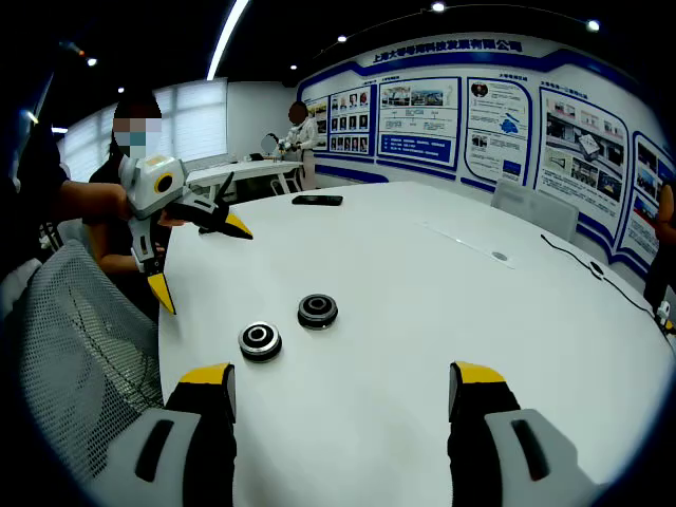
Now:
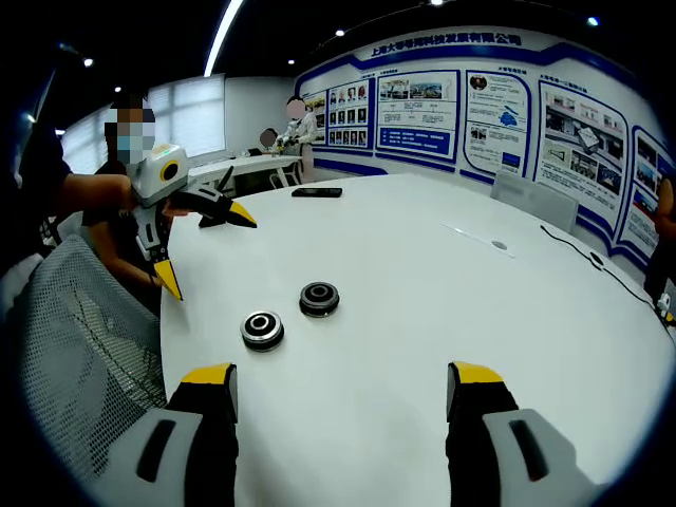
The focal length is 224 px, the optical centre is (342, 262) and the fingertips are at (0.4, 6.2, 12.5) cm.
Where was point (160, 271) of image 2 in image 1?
[153, 285]
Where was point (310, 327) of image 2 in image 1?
[308, 339]
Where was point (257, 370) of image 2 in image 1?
[255, 380]
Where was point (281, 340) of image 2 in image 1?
[279, 351]
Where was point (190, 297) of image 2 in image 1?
[184, 310]
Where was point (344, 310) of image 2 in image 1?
[343, 321]
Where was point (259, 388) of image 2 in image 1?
[257, 397]
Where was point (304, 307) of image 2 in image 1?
[303, 320]
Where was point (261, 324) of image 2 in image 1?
[259, 336]
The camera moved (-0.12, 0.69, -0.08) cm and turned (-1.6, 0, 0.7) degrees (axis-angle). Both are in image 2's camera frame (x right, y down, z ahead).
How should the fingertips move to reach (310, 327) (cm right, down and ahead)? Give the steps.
In image 1: (308, 339)
Lens distortion: small
Without the rotation = (308, 339) rotated by (1.6, 0, -0.7) degrees = (309, 332)
Disparity in y = 332 - 327 = 5 px, too small to triangulate
Estimated depth ≈ 22.4 cm
Right of the camera ≈ -3.4 cm
Down from the camera ≈ 6.8 cm
Offset = (right, down, depth) - fingertips = (-3.4, 6.8, 22.4) - (0.4, 6.2, 12.5) = (-3.8, 0.6, 9.9) cm
If I closed now, would that point be between the fingertips? no
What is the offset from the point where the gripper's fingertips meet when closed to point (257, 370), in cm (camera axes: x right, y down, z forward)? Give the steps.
In image 1: (255, 380)
Lens distortion: too large to triangulate
Estimated depth ≈ 17.5 cm
Right of the camera ≈ -7.7 cm
Down from the camera ≈ 9.7 cm
Offset = (right, down, depth) - fingertips = (-7.7, 9.7, 17.5) - (0.4, 6.2, 12.5) = (-8.1, 3.5, 5.0) cm
If I closed now, would that point be between the fingertips? no
